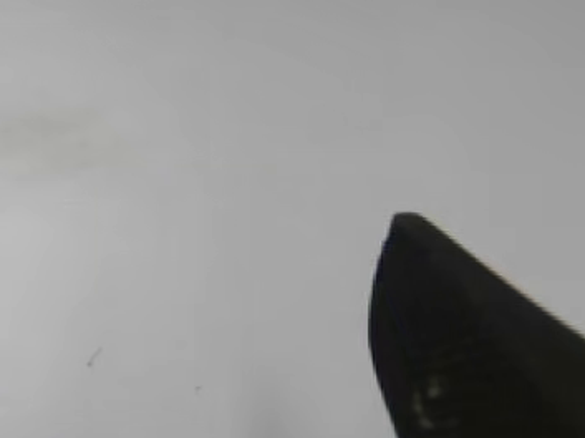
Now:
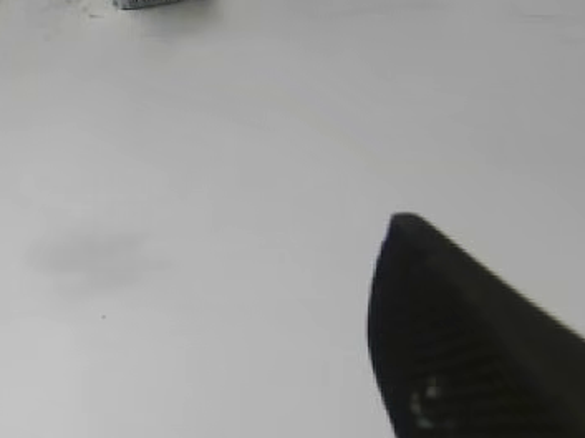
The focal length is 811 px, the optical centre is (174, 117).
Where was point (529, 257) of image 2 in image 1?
[535, 119]
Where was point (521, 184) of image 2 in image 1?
[533, 28]
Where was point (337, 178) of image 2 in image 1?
[320, 26]
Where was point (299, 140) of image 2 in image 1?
out of view
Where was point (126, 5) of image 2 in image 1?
out of view
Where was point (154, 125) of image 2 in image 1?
out of view
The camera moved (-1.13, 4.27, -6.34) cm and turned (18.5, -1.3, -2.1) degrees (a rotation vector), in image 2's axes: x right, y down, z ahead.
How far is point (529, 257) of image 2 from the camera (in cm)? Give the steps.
Match in image 1: (535, 119)
Lens distortion: small
Without the rotation = (535, 119) rotated by (-18.5, 1.3, 2.1) degrees = (574, 407)
Disparity in y = 407 − 257 = 150 px
Pixels from centre = 407 − 117 = 290 px
Depth = (focal length × move down − pixels from centre × move ahead) / disparity = (811 × 4.27 − 290 × (-6.34)) / 150 = (3462.97 − (-1838.6)) / 150 = 5301.57 / 150 = 35.3 cm
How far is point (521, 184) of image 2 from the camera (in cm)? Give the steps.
Match in image 1: (533, 28)
Lens distortion: small
Without the rotation = (533, 28) rotated by (-18.5, 1.3, 2.1) degrees = (561, 308)
Disparity in y = 308 − 184 = 124 px
Pixels from centre = 308 − 117 = 191 px
Depth = (focal length × move down − pixels from centre × move ahead) / disparity = (811 × 4.27 − 191 × (-6.34)) / 124 = (3462.97 − (-1210.94)) / 124 = 4673.91 / 124 = 37.7 cm
